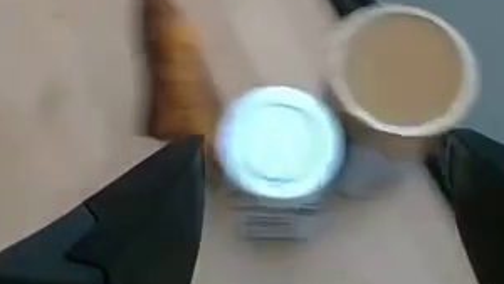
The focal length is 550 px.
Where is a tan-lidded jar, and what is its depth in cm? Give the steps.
Pixel: (404, 71)
Edges: (395, 5), (412, 162)
Size in the image = √((412 - 395)² + (162 - 5)²) = 158 px
Actual size ≈ 6.5 cm
Distance = focal length · actual size / size in the image = 550 · 6.5 / 158 = 22.6 cm
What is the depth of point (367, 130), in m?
0.209
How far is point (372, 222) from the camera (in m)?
0.297
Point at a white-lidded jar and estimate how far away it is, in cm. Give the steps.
Pixel: (279, 130)
Edges: (222, 162), (340, 162)
Size in the image = 340 - 222 = 118 px
Actual size ≈ 4.3 cm
Distance = focal length · actual size / size in the image = 550 · 4.3 / 118 = 20.0 cm
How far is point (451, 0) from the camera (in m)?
1.337
